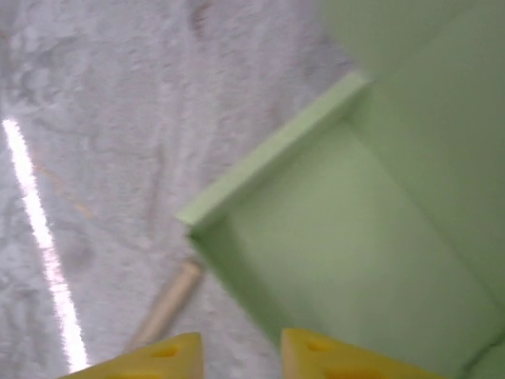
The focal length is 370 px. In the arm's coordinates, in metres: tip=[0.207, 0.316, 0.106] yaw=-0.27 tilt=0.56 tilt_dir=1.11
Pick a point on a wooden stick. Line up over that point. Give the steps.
Wooden stick: pixel (172, 296)
Going straight down, the gripper lands at: (220, 298)
Offset right in the image ≈ -0.023 m
Offset up in the image ≈ 0.002 m
Image right, in the arm's axes = (cos(yaw), sin(yaw)) = (cos(-0.27), sin(-0.27)) = (0.964, -0.267)
Image up, in the arm's axes = (-sin(yaw), cos(yaw)) = (0.267, 0.964)
Move = offset right × image right + offset up × image up = -0.023 × (0.964, -0.267) + 0.002 × (0.267, 0.964) = (-0.022, 0.008) m
Goal = tip + move = (0.207, 0.316) + (-0.022, 0.008) = (0.185, 0.324) m
Length of the move = √((-0.022)² + 0.008²) = 0.023 m
Lined up already (within 0.02 m)? 0.023 ≥ 0.02, so no
